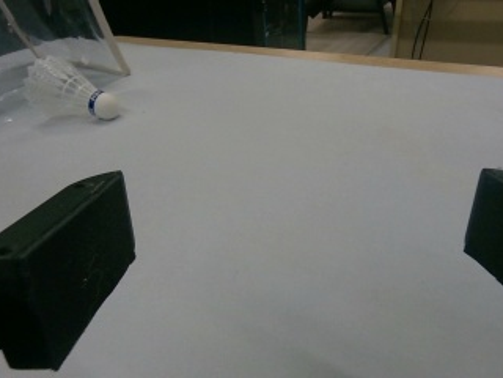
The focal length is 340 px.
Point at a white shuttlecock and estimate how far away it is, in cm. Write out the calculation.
Position in the image: (60, 92)
Opposite edges: (28, 69), (103, 118)
Apparent size = √((103 - 28)² + (118 - 69)²) = 90 px
Real size ≈ 8.7 cm
Depth = focal length · real size / apparent size = 340 · 8.7 / 90 = 32.9 cm
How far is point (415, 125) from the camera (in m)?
0.289
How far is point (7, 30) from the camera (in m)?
0.508
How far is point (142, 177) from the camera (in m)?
0.258
